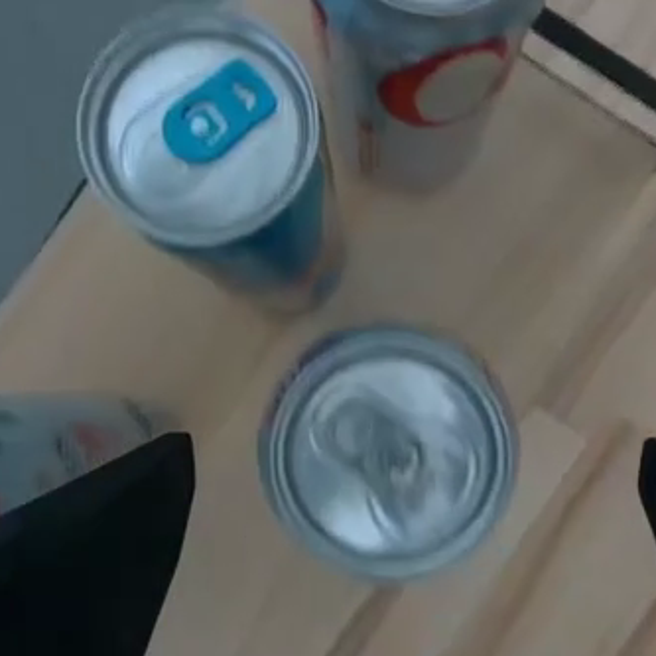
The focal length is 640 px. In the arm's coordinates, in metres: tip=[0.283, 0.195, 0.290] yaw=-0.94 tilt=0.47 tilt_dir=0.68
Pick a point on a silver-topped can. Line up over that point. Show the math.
Silver-topped can: pixel (387, 448)
Where the gripper would land: (425, 464)
Gap right in the picture ≈ -0.008 m
Gap up in the picture ≈ 0.004 m
Picture right, in the arm's axes = (cos(yaw), sin(yaw)) = (cos(-0.94), sin(-0.94)) = (0.590, -0.808)
Picture up, in the arm's axes = (-sin(yaw), cos(yaw)) = (0.808, 0.590)
Move = gap right × picture right + gap up × picture up = -0.008 × (0.590, -0.808) + 0.004 × (0.808, 0.590) = (-0.001, 0.009) m
New position = tip + move = (0.283, 0.195) + (-0.001, 0.009) = (0.282, 0.204) m
Length of the move = √((-0.001)² + 0.009²) = 0.009 m
Already lined up (within 0.02 m)? 0.009 < 0.02, so yes
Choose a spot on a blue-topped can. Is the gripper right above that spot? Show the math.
Blue-topped can: pixel (199, 127)
Where the gripper would land: (425, 464)
Gap right in the picture ≈ -0.048 m
Gap up in the picture ≈ 0.071 m
Picture right, in the arm's axes = (cos(yaw), sin(yaw)) = (cos(-0.94), sin(-0.94)) = (0.590, -0.808)
Picture up, in the arm's axes = (-sin(yaw), cos(yaw)) = (0.808, 0.590)
Move = gap right × picture right + gap up × picture up = -0.048 × (0.590, -0.808) + 0.071 × (0.808, 0.590) = (0.029, 0.081) m
New position = tip + move = (0.283, 0.195) + (0.029, 0.081) = (0.312, 0.276) m
Length of the move = √(0.029² + 0.081²) = 0.086 m
Lined up (within 0.02 m)? 0.086 ≥ 0.02, so no
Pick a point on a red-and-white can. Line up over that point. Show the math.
Red-and-white can: pixel (422, 79)
Where the gripper would land: (425, 464)
Gap right in the picture ≈ 0.001 m
Gap up in the picture ≈ 0.100 m
Picture right, in the arm's axes = (cos(yaw), sin(yaw)) = (cos(-0.94), sin(-0.94)) = (0.590, -0.808)
Picture up, in the arm's axes = (-sin(yaw), cos(yaw)) = (0.808, 0.590)
Move = gap right × picture right + gap up × picture up = 0.001 × (0.590, -0.808) + 0.100 × (0.808, 0.590) = (0.081, 0.058) m
New position = tip + move = (0.283, 0.195) + (0.081, 0.058) = (0.364, 0.253) m
Length of the move = √(0.081² + 0.058²) = 0.100 m
Already lined up (within 0.02 m)? 0.100 ≥ 0.02, so no
